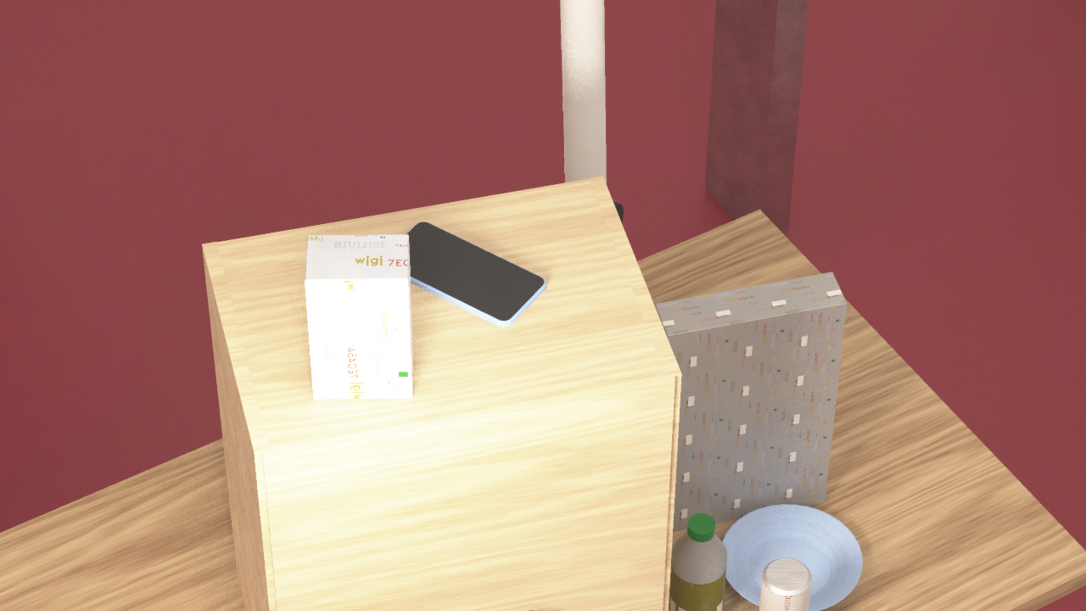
The actual distance between the phone at 471,275 and the spot at pixel 1067,172 is close to 2.40m.
Between the spot at pixel 794,442 and the box at 360,316, the one that comes first in depth is the box at 360,316.
The estimated depth of the plate at 797,541 from the camera is 3.36m.
